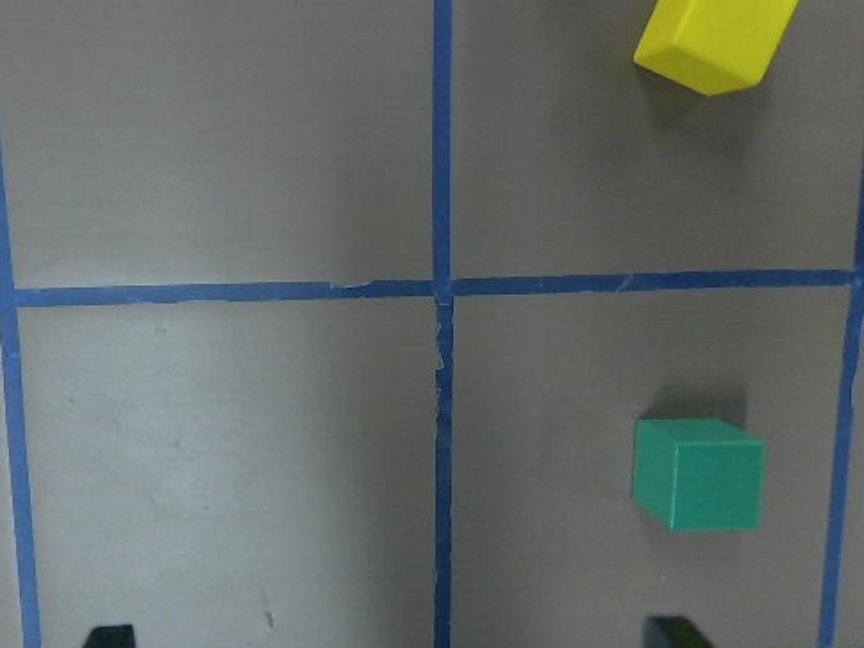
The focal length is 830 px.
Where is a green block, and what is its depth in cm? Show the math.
Location: (698, 473)
Edges: (698, 418), (698, 531)
Size in the image = 531 - 418 = 113 px
Real size ≈ 6.4 cm
Depth = focal length × real size / size in the image = 830 × 6.4 / 113 = 47.0 cm
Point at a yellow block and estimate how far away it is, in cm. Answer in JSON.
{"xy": [716, 22], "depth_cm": 40.0}
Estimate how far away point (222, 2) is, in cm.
43.4
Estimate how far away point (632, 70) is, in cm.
45.0
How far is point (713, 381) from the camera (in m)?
0.481
